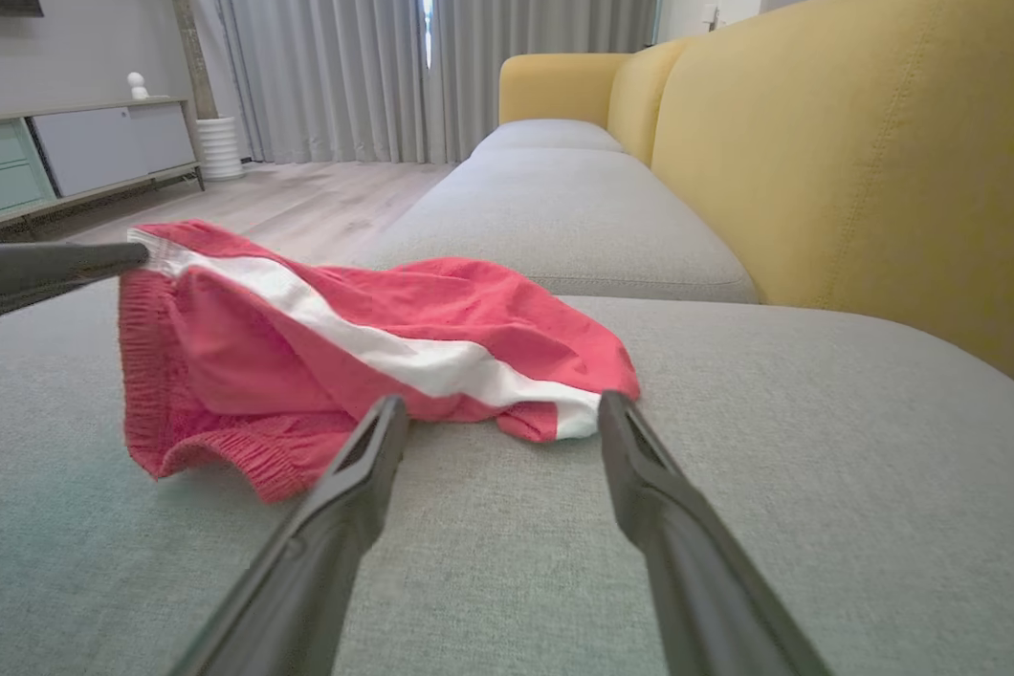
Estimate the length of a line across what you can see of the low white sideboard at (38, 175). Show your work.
Actual span: about 38.9 cm
Edges: (31, 111), (43, 212)
Apparent span = sqrt((43 - 31)^2 + (212 - 111)^2) = 102 px
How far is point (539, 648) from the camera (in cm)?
16.6
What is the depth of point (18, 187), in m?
1.74
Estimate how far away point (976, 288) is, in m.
0.49
